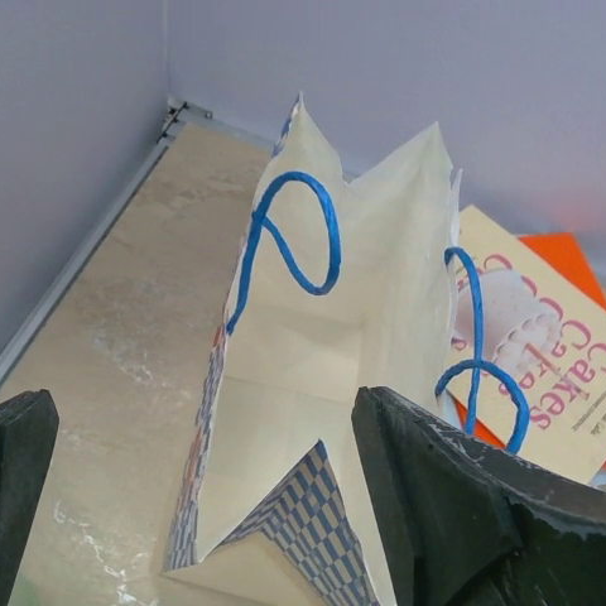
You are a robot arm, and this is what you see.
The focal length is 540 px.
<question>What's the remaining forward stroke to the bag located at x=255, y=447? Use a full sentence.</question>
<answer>Measured along the approach axis, the fingertips are short of the bag located at x=255, y=447 by 164 mm.</answer>
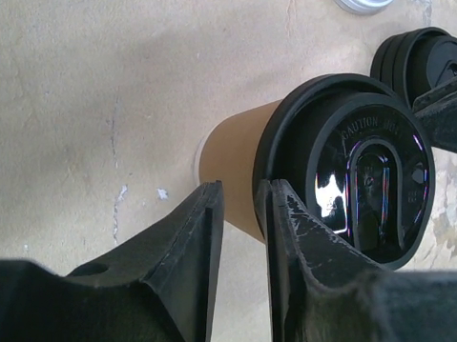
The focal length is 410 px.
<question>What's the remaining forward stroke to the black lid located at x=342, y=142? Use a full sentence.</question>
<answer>Measured along the approach axis, the fingertips are short of the black lid located at x=342, y=142 by 14 mm.</answer>
